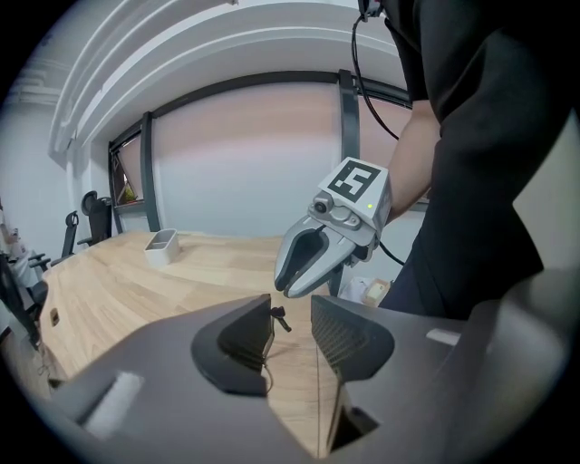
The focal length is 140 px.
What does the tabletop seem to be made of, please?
Light-coloured wood
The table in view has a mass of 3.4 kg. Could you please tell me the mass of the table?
3.4 kg
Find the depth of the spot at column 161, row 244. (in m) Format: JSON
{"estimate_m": 0.393}
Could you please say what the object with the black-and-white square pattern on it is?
It is a hand-held gripper with a marker on it.
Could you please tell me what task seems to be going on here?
Handling a thin dark cord
